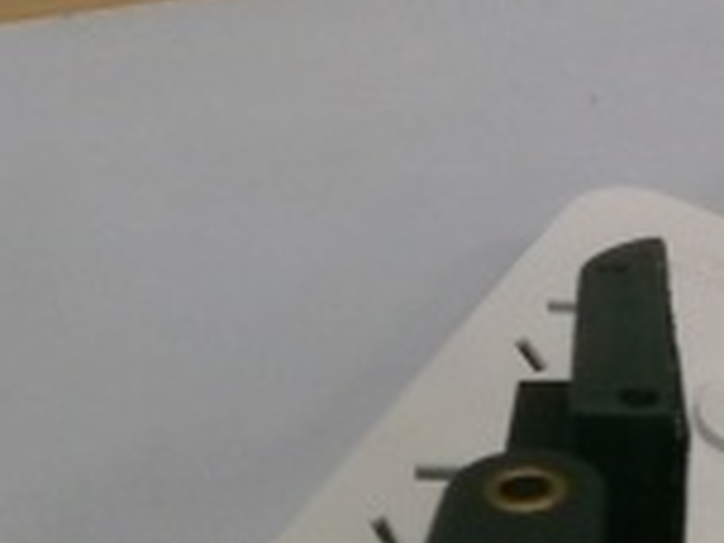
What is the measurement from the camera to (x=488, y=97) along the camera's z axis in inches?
11.11

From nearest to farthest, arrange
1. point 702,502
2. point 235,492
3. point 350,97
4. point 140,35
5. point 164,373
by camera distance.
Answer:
1. point 702,502
2. point 235,492
3. point 164,373
4. point 350,97
5. point 140,35

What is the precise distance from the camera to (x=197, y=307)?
235 mm

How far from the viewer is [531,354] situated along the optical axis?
179mm

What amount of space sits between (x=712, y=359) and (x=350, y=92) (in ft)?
0.473

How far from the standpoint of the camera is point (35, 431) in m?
0.215

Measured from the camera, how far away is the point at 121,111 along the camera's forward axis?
0.286 m

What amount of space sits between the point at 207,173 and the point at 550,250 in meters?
0.101

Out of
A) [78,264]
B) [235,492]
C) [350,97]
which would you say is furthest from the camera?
[350,97]

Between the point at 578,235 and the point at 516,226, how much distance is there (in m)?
0.048

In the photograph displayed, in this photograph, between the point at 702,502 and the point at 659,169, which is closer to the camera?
the point at 702,502

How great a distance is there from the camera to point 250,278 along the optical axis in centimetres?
24.0

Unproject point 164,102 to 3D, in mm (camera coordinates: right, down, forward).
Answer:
(-49, -44, 287)

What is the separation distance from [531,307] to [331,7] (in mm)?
161

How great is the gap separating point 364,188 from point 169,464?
0.277ft

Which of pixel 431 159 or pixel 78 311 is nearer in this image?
pixel 78 311

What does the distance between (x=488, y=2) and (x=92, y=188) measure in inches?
5.07

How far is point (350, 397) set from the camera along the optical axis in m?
0.215

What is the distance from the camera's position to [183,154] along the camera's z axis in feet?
0.893

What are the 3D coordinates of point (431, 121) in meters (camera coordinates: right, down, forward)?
(0.019, -0.040, 0.277)

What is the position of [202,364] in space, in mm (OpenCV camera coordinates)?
(-31, 19, 224)

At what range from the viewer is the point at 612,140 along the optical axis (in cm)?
26.7

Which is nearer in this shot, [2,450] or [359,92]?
[2,450]
